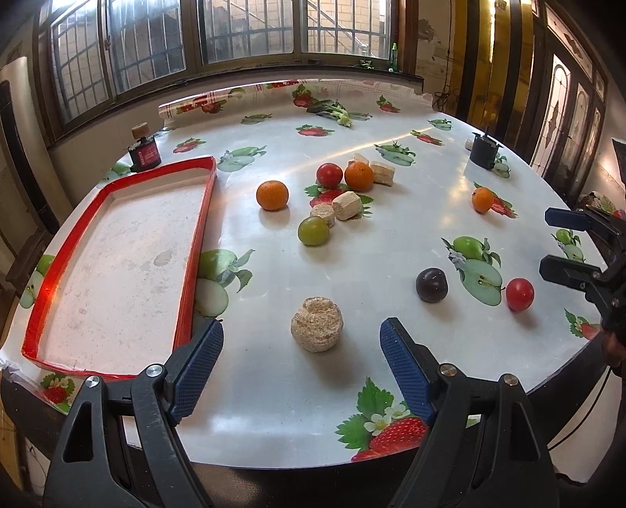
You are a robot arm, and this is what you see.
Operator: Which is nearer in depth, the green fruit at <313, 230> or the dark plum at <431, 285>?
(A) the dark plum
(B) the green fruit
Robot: A
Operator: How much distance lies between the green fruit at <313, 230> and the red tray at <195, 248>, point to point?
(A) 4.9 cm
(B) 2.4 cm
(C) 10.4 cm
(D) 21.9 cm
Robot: C
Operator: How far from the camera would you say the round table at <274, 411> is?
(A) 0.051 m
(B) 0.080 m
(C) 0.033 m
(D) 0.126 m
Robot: D
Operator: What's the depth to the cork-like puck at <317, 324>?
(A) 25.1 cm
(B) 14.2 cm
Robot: B
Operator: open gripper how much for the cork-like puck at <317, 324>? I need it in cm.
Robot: 3.2 cm
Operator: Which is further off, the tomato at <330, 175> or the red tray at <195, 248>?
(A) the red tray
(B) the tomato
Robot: B
